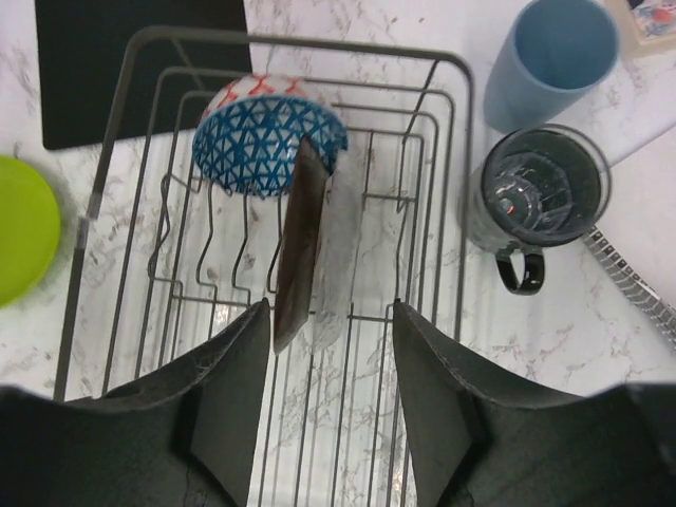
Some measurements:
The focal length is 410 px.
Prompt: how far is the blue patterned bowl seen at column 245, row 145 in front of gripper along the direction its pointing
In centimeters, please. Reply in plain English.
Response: 19.0 cm more.

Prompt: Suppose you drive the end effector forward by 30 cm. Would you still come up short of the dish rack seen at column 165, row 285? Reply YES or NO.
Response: NO

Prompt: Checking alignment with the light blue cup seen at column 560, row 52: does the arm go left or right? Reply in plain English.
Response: Going by the photo, right.

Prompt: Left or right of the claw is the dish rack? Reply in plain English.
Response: Easy: left.

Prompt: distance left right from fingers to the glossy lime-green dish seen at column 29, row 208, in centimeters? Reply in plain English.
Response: Maybe 29.3 cm to the left.

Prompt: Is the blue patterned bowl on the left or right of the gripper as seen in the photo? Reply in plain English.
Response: I'd say left.

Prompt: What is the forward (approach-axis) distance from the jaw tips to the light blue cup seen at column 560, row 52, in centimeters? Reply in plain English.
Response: 25.7 cm more.

